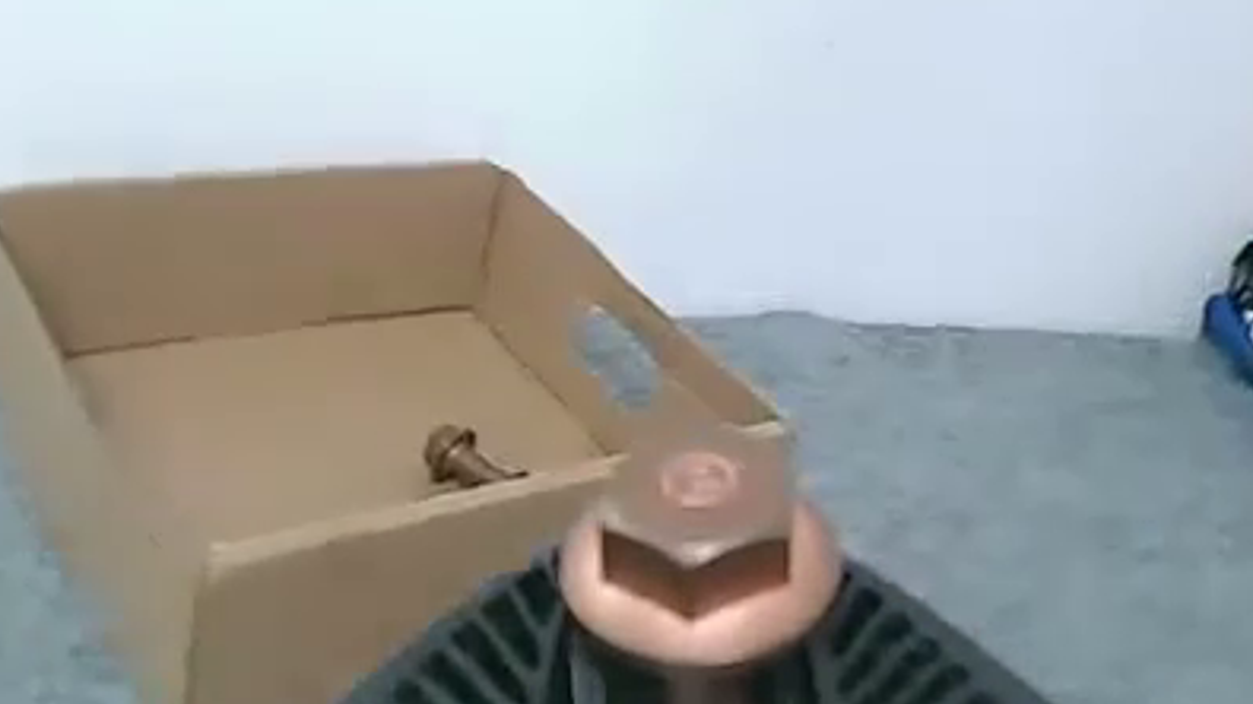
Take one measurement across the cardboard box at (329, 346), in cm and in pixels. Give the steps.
Real size ≈ 20.7 cm
Edges: (41, 525), (551, 210)
Size in the image = √((551 - 41)² + (525 - 210)²) = 599 px
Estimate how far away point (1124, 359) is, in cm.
74.7
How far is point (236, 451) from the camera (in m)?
0.47
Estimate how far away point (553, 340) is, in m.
0.55
